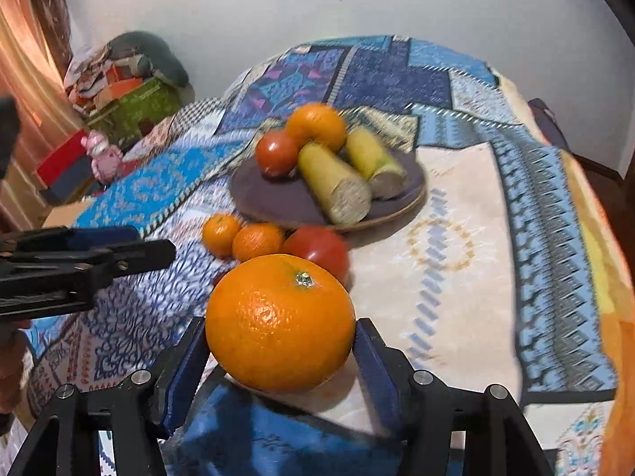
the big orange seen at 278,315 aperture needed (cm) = 6.0
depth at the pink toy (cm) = 81.6
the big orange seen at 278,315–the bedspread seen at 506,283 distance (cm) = 16.0
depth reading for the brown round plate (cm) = 24.7
